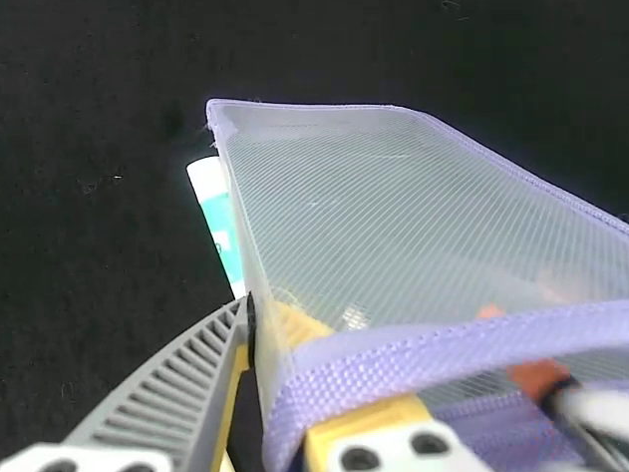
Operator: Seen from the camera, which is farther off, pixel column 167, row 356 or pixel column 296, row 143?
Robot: pixel column 296, row 143
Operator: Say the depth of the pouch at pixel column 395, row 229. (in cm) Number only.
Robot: 22.6
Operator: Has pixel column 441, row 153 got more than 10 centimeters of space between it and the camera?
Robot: Yes
